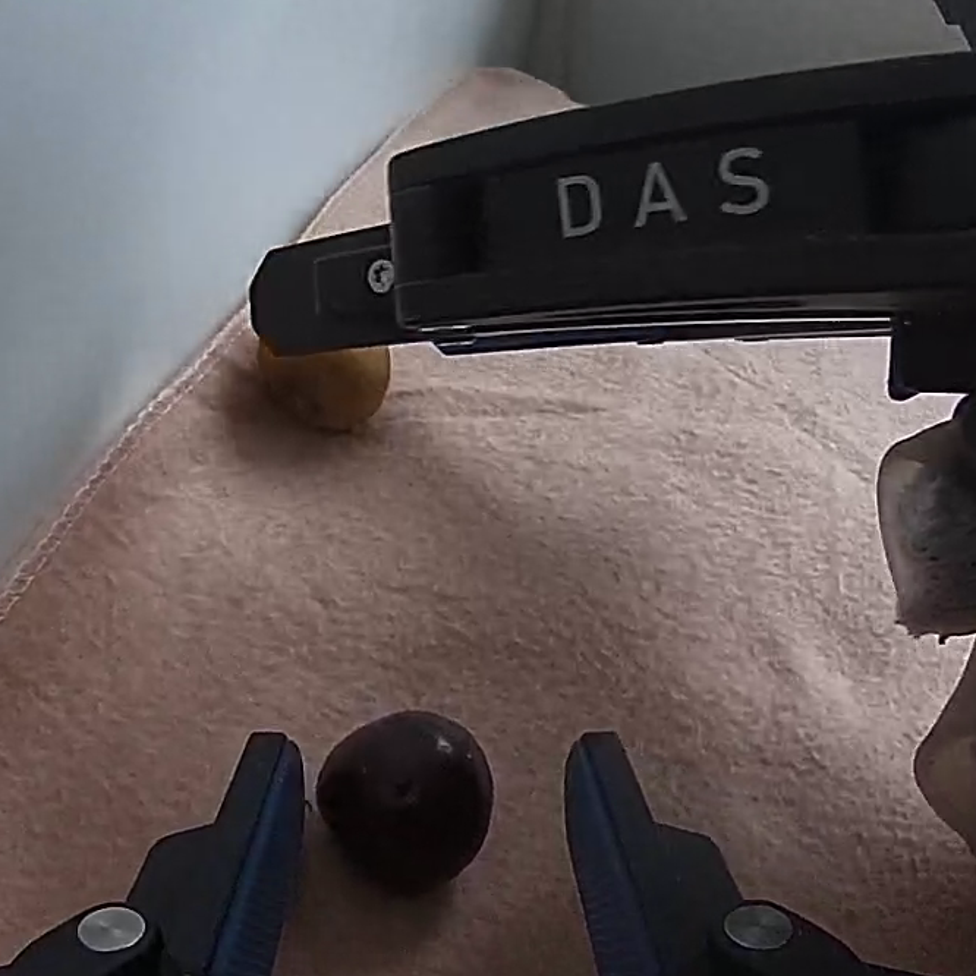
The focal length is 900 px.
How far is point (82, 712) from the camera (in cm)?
13.0
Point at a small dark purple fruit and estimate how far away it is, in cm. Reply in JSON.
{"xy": [408, 784], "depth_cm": 11.7}
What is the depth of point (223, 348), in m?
0.191
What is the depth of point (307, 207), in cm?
22.7
